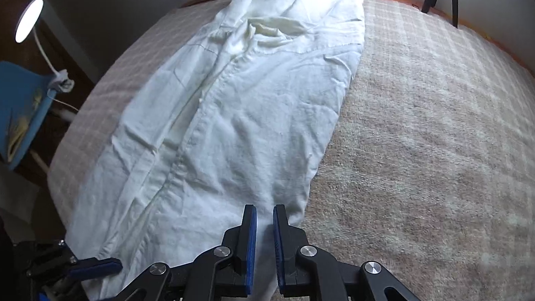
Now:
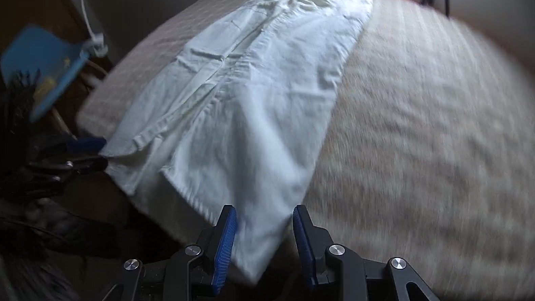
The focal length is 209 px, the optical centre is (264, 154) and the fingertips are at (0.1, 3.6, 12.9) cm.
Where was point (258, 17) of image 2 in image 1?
[206, 60]
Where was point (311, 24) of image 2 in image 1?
[273, 78]
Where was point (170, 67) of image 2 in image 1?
[106, 156]
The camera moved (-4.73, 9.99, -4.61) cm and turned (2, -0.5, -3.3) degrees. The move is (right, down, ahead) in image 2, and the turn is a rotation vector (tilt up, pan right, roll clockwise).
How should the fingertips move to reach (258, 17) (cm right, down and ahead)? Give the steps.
Same point in image 1: (206, 60)
Lens distortion: too large to triangulate
Estimated depth ≈ 25.1 cm
Right of the camera ≈ -1.0 cm
Down from the camera ≈ -19.7 cm
From the fingertips = (right, down, depth) − fingertips = (-1.0, -19.7, 25.1) − (0.1, 3.6, 12.9) = (-1.1, -23.3, 12.2) cm
Would closing now pinch that exact spot? no
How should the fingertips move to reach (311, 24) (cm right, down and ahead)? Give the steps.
Same point in image 1: (273, 78)
Lens distortion: too large to triangulate
Estimated depth ≈ 21.1 cm
Right of the camera ≈ 5.6 cm
Down from the camera ≈ -15.6 cm
From the fingertips = (right, down, depth) − fingertips = (5.6, -15.6, 21.1) − (0.1, 3.6, 12.9) = (5.5, -19.2, 8.2) cm
Would closing now pinch that exact spot? no
